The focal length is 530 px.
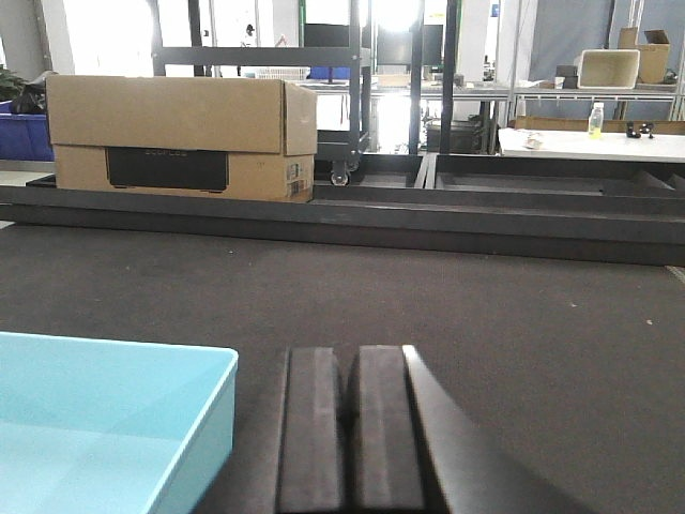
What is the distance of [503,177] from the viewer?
180.8 centimetres

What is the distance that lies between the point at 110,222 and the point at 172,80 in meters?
0.314

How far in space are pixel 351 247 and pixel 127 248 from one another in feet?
1.418

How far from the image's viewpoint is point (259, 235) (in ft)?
3.429

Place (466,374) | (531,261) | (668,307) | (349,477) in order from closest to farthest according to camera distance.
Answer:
(349,477) < (466,374) < (668,307) < (531,261)

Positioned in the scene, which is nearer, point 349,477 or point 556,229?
point 349,477

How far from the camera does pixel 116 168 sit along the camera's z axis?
1.088 m

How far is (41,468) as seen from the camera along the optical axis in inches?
18.30

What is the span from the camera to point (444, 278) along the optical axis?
2.827 ft

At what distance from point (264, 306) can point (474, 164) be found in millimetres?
1248

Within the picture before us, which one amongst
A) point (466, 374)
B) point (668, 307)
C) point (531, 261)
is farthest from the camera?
point (531, 261)

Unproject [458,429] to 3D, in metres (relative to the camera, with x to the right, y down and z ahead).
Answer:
(0.018, 0.030, 0.085)

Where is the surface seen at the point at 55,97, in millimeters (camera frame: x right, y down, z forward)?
(-572, -284, 1068)

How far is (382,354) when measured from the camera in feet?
0.343

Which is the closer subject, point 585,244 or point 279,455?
point 279,455

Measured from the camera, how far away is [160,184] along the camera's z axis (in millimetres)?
1098

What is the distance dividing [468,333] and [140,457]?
412 millimetres

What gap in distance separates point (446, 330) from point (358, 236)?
345 mm

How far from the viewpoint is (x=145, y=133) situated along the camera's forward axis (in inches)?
40.89

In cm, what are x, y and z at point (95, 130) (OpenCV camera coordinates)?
(-48.7, -21.8, 106.0)

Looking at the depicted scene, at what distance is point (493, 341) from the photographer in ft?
2.204

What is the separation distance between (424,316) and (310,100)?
579 mm

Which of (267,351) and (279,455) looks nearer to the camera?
(279,455)
